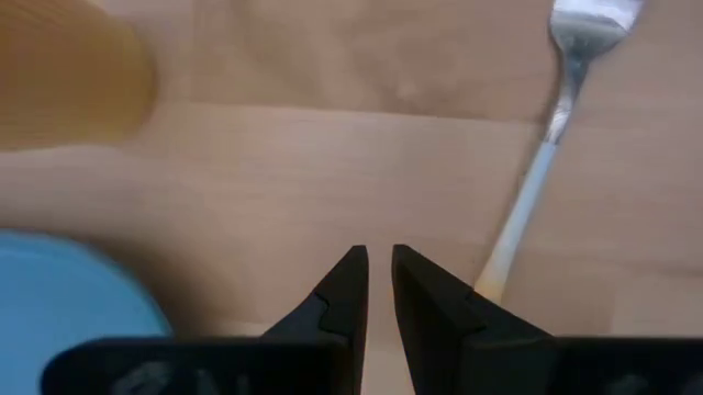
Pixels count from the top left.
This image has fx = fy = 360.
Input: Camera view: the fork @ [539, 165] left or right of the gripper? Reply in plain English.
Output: Measured against the claw, the fork @ [539, 165] lies right.
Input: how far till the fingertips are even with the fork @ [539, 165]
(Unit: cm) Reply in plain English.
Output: Along the gripper's pointing direction, the fork @ [539, 165] lies ahead of the fingertips by 2.7 centimetres.
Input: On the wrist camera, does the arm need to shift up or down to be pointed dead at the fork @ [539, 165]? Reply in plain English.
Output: To line up on the fork @ [539, 165], the camera view shows the gripper should go up.
